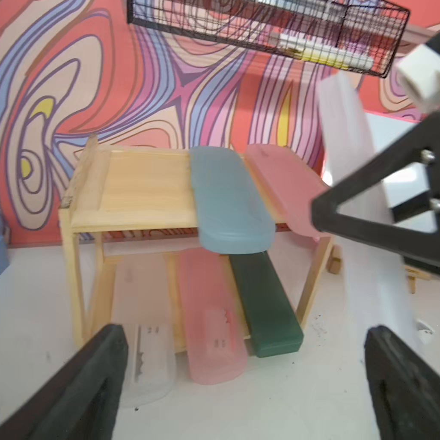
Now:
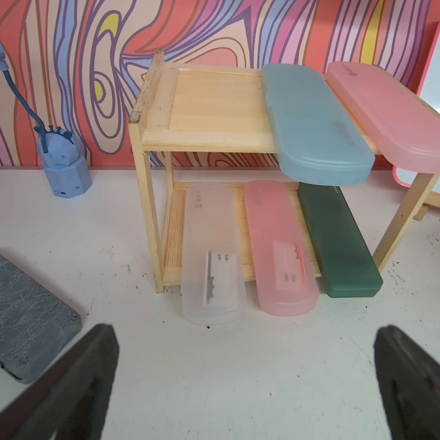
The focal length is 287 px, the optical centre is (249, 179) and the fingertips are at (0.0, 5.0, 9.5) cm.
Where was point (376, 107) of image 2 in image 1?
[282, 184]
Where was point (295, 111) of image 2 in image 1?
[215, 190]
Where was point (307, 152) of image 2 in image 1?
[223, 227]
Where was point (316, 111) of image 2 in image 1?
[233, 190]
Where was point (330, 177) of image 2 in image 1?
[243, 247]
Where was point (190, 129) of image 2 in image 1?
[120, 209]
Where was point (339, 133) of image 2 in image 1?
[249, 209]
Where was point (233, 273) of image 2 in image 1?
[163, 345]
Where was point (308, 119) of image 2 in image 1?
[225, 198]
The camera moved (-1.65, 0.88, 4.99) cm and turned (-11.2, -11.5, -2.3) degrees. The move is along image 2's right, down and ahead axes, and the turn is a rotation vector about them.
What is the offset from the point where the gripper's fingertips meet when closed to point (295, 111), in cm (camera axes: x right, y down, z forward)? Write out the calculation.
Match in image 1: (215, 190)
Lens distortion: small, but non-square pixels can throw off triangulation
Depth by eye ≈ 27.0 cm
Right of the camera ≈ 4.4 cm
Down from the camera ≈ -6.0 cm
Offset = (right, down, depth) − fingertips = (4.4, -6.0, 27.0) − (0.0, 5.0, 9.5) = (4.4, -11.0, 17.5) cm
Between the fingers? no
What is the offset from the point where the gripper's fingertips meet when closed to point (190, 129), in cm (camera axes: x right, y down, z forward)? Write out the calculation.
Match in image 1: (120, 209)
Lens distortion: small, but non-square pixels can throw off triangulation
Depth by eye ≈ 26.1 cm
Right of the camera ≈ -5.4 cm
Down from the camera ≈ -4.3 cm
Offset = (right, down, depth) − fingertips = (-5.4, -4.3, 26.1) − (0.0, 5.0, 9.5) = (-5.4, -9.3, 16.6) cm
Between the fingers? no
